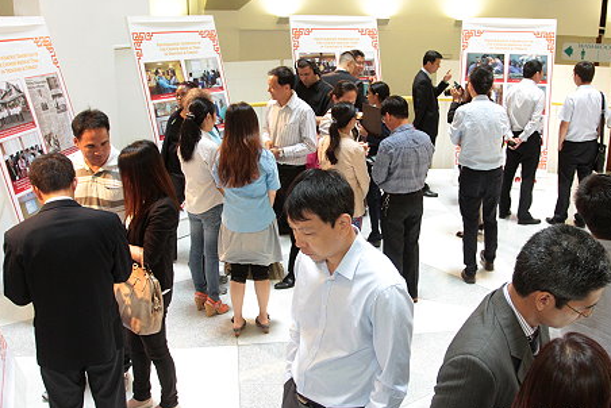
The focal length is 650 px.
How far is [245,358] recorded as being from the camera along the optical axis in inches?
160

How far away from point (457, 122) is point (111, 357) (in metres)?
3.46

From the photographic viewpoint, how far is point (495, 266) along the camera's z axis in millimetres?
5504

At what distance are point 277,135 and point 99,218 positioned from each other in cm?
265

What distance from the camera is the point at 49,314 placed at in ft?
8.64

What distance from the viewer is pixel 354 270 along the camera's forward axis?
6.52 feet

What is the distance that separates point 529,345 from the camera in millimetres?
1677

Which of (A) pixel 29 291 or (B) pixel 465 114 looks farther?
(B) pixel 465 114

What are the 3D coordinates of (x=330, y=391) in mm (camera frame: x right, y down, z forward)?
(81, 599, 2081)

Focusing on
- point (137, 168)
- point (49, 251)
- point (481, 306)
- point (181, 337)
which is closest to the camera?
point (481, 306)

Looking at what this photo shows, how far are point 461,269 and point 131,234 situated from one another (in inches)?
124

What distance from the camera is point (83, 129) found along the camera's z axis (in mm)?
3452

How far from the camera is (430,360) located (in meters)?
4.04

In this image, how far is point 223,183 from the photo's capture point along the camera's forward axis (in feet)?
13.0

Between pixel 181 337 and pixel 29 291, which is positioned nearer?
pixel 29 291

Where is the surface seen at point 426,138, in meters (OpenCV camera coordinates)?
(0.82, -0.44, 4.34)

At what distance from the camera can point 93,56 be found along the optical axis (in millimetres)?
5907

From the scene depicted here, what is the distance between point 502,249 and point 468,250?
2.89 feet

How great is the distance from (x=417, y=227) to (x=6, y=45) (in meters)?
3.04

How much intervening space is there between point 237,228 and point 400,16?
7515 millimetres

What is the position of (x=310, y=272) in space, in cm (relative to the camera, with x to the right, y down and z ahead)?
(2, 22, 211)

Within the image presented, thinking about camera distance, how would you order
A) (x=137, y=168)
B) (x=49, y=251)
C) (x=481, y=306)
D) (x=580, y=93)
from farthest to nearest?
(x=580, y=93), (x=137, y=168), (x=49, y=251), (x=481, y=306)

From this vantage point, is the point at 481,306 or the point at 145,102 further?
the point at 145,102
